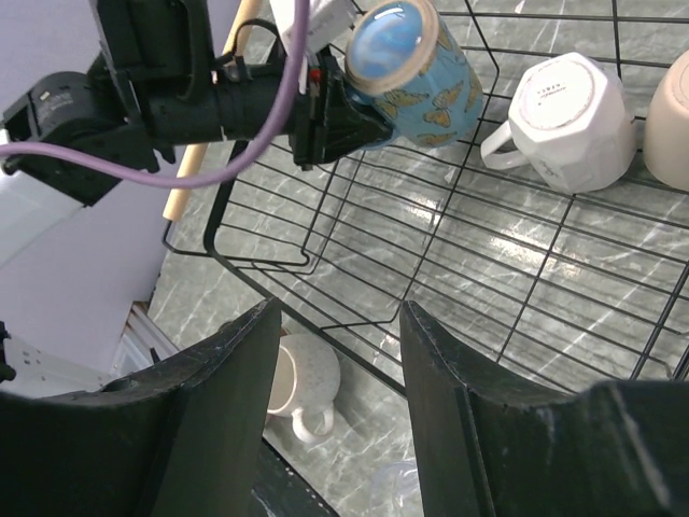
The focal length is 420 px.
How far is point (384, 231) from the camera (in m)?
0.516
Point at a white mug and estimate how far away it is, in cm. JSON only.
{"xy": [571, 119], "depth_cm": 27.6}
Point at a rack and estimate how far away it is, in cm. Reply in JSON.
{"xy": [558, 284], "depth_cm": 39.2}
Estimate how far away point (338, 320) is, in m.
0.541
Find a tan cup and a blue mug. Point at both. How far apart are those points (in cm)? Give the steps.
Tan cup: pixel (665, 139), depth ~ 27.8 cm
Blue mug: pixel (407, 69), depth ~ 31.3 cm
Difference across the image ~ 17.8 cm
Depth difference = 31.3 - 27.8 = 3.5 cm
Straight-line distance = sqrt(difference across the image**2 + depth difference**2) = sqrt(17.8**2 + 3.5**2) = 18.1 cm
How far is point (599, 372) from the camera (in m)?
0.362
